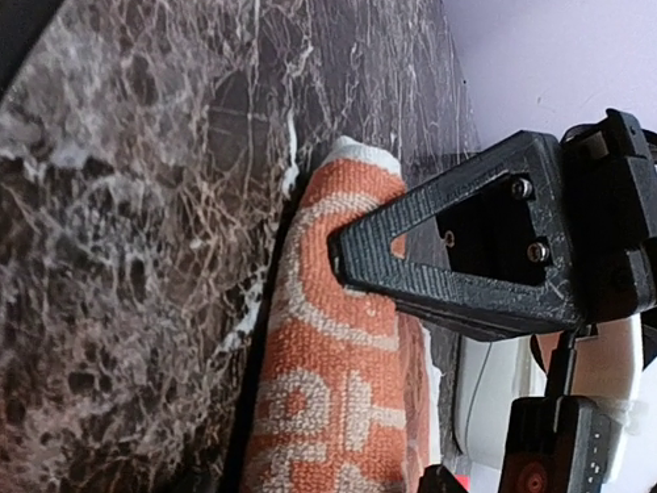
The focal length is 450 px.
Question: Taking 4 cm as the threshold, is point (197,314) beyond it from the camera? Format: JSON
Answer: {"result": true}

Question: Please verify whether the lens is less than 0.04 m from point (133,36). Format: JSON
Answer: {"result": false}

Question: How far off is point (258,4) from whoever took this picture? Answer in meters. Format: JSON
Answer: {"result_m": 0.121}

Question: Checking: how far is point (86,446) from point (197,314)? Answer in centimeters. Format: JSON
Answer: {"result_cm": 3.9}

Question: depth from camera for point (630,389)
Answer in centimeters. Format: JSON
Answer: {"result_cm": 13.0}

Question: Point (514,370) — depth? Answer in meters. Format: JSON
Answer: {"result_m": 0.379}

